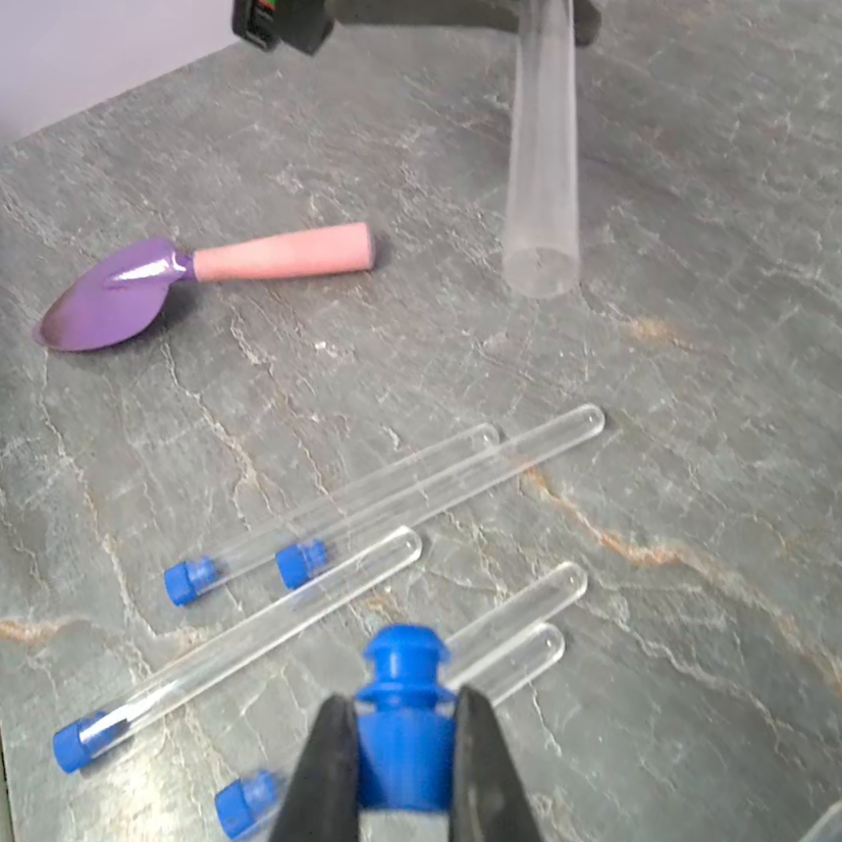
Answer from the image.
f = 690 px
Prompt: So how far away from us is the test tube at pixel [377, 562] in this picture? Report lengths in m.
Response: about 0.298 m

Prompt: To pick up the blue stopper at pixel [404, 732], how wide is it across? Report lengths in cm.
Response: about 1.2 cm

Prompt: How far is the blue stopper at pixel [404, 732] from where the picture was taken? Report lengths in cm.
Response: about 8.7 cm

